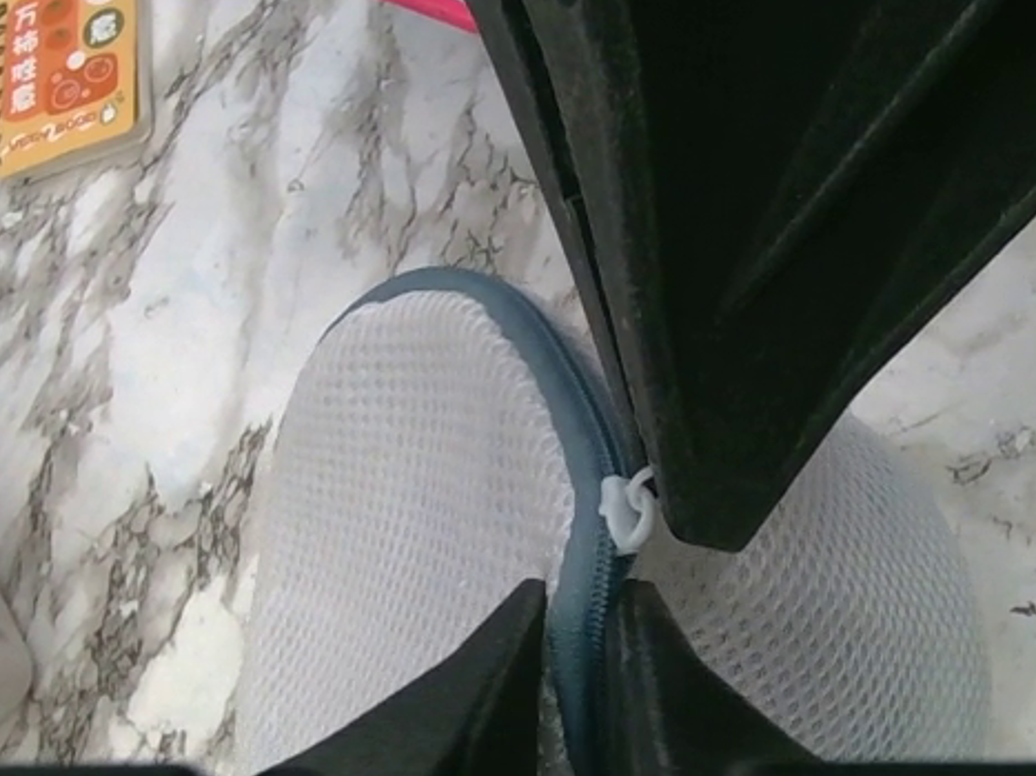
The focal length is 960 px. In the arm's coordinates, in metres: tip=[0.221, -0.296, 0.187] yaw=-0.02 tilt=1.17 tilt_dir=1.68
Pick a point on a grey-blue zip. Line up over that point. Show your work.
Grey-blue zip: at (593, 568)
Where the gripper would land: (745, 677)
Error right in the image ≈ 0.007 m, ignoring height (the point only appears left of the landing spot because of the viewpoint)
Error up in the image ≈ 0.001 m
Image right, in the arm's axes = (cos(yaw), sin(yaw)) = (cos(-0.02), sin(-0.02)) = (1.000, -0.020)
Image up, in the arm's axes = (-sin(yaw), cos(yaw)) = (0.020, 1.000)
Move = error right × image right + error up × image up = 0.007 × (1.000, -0.020) + 0.001 × (0.020, 1.000) = (0.007, 0.001) m
New position = tip + move = (0.221, -0.296) + (0.007, 0.001) = (0.228, -0.295) m
Distance to move = √(0.007² + 0.001²) = 0.007 m
Already lined up (within 0.02 m)? 0.007 < 0.02, so yes
